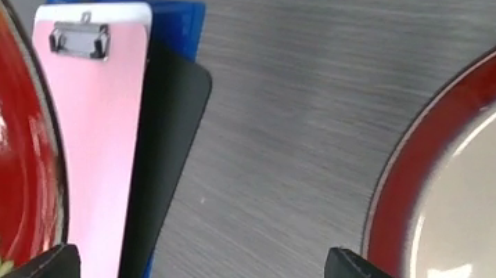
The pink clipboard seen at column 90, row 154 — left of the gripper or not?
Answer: yep
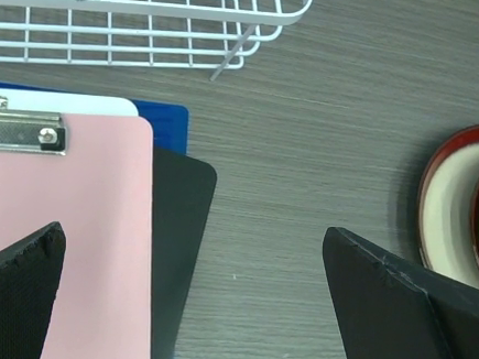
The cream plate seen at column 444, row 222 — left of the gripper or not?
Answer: nope
